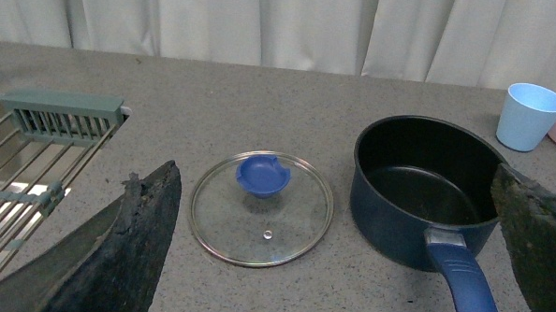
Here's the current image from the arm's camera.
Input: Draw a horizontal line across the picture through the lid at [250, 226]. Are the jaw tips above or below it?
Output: Above
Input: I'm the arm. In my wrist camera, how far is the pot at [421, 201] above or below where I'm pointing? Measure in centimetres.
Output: Down: 26.4 centimetres
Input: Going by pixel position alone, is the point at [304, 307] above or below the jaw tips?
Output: Below
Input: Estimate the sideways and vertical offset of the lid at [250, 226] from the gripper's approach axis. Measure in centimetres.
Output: Left: 6.4 centimetres and down: 25.7 centimetres
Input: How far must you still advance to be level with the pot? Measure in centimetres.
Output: 26.0 centimetres
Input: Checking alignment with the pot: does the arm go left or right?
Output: Right
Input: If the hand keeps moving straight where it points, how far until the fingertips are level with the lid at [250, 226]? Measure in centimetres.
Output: 21.5 centimetres
